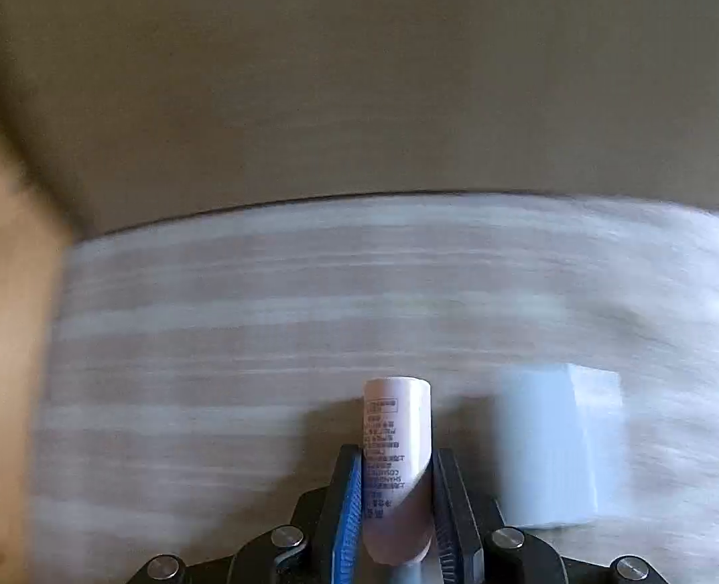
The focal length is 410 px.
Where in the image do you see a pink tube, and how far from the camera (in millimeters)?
(398, 462), 133 millimeters

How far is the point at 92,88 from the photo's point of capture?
0.503 feet

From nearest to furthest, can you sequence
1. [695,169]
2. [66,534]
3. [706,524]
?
1. [706,524]
2. [66,534]
3. [695,169]

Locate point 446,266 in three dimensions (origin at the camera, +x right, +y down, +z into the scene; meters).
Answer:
(0.047, -0.014, 0.219)

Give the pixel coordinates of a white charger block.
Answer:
(555, 445)

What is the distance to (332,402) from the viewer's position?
0.191m

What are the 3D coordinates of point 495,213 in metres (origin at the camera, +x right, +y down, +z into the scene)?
(0.079, -0.048, 0.232)

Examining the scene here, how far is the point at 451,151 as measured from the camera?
20.2 cm

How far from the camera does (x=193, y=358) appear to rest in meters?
0.207

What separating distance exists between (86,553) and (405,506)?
191 mm

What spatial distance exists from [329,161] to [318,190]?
2.2 cm

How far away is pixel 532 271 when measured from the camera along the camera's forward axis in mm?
215

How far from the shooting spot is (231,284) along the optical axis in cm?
22.5

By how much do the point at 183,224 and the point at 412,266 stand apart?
14.8 centimetres

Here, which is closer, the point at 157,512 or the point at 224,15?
the point at 224,15

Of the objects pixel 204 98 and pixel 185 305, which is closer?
pixel 204 98

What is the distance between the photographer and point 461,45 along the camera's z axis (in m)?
0.155

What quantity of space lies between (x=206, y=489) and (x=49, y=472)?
0.385 feet

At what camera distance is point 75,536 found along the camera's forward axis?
0.540 feet
